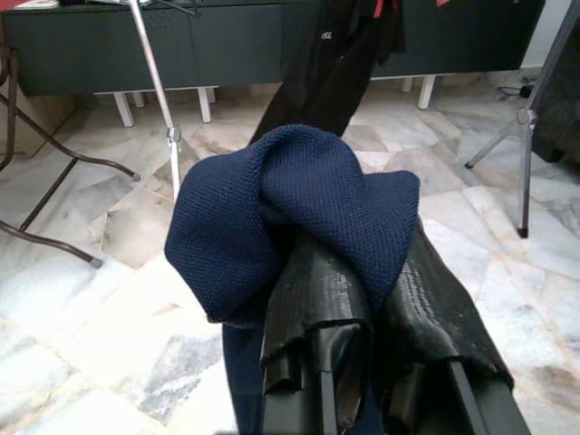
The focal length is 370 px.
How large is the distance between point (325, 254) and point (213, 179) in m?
0.033

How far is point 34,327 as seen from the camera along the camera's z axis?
3.102ft

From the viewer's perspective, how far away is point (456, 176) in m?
1.431

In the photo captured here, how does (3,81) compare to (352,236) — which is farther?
(3,81)

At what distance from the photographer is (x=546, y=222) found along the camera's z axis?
1215 mm

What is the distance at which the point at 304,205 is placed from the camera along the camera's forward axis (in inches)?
2.76

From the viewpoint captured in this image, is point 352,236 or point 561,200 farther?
point 561,200

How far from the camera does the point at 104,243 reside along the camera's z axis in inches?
46.48

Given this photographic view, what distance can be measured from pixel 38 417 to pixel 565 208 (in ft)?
5.327

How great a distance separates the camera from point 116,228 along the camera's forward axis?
1234mm

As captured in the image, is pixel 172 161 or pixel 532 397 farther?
pixel 172 161

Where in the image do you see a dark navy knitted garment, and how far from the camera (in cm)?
(290, 204), 7.2 cm

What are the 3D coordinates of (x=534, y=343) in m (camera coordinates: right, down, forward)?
(0.585, 0.307, 0.885)

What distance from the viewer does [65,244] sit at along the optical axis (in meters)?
1.048

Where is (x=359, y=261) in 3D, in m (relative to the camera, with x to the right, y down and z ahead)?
(0.011, 0.008, 0.062)

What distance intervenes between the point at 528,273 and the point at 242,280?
1.197 m

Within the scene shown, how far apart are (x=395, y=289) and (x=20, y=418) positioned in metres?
1.016

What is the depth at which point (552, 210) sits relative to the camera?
126.0 centimetres
